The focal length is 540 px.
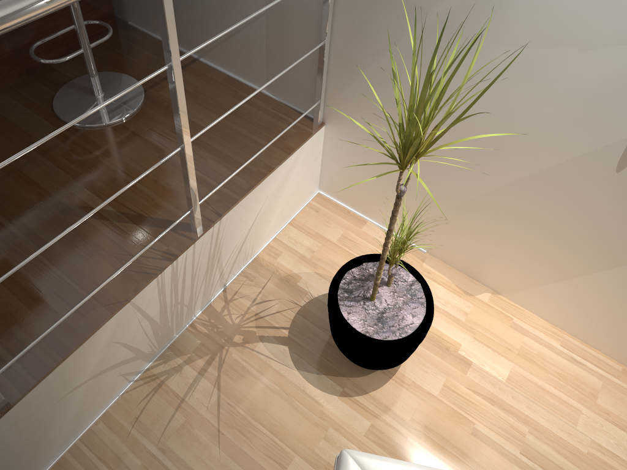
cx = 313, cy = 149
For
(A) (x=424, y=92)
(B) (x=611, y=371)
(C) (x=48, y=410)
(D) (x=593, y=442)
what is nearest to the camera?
(A) (x=424, y=92)

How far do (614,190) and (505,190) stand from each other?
37 centimetres

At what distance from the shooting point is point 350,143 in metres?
2.36

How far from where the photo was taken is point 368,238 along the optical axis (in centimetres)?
250

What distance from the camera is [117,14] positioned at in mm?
2901

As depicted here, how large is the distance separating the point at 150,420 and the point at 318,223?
1.08 meters

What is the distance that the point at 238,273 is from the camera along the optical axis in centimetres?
232

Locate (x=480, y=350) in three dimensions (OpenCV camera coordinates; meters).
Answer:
(0.66, 0.80, 2.14)

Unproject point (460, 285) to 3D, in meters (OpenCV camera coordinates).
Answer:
(0.64, 0.60, 2.35)

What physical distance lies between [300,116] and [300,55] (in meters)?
0.26

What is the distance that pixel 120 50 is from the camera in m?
2.69

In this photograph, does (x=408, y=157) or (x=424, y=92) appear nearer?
(x=424, y=92)

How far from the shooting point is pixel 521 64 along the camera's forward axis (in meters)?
1.69

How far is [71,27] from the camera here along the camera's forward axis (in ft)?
7.62

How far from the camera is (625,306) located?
1967 mm

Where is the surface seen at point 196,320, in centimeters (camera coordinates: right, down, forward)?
(-47, 69, 216)

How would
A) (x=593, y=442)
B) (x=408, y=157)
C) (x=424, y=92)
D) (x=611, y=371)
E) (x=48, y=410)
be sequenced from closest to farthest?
(x=424, y=92) → (x=408, y=157) → (x=48, y=410) → (x=593, y=442) → (x=611, y=371)

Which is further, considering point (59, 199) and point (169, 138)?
point (169, 138)

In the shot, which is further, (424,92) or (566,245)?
(566,245)

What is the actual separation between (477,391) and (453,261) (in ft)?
1.83

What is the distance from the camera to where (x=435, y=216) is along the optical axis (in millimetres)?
2301

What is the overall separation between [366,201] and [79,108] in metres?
1.34

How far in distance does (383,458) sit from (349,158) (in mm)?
1317
